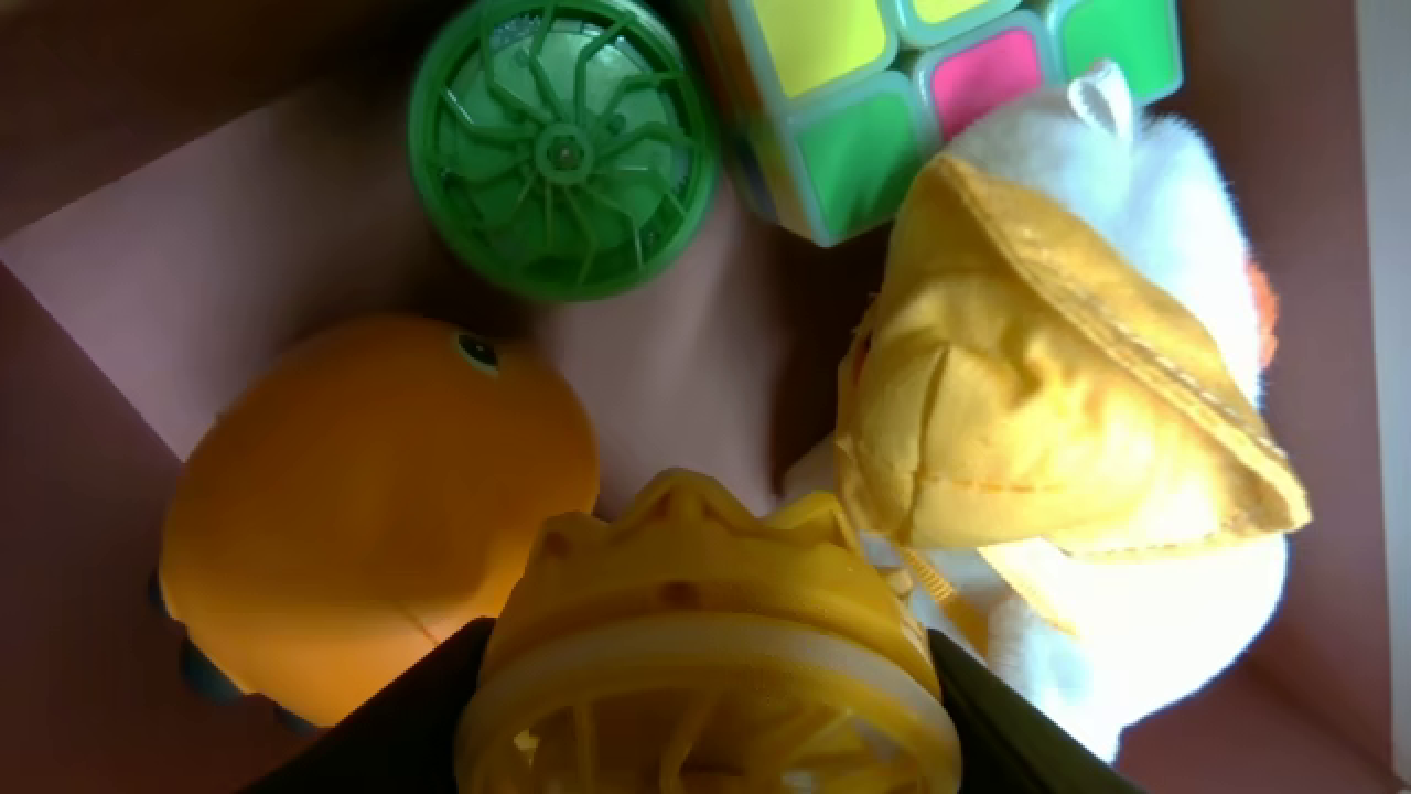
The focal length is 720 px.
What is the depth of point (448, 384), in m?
0.108
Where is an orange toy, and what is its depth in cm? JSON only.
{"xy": [384, 470], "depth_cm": 10.1}
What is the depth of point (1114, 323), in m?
0.060
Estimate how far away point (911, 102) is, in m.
0.092
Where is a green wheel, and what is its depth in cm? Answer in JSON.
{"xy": [561, 131], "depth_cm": 11.2}
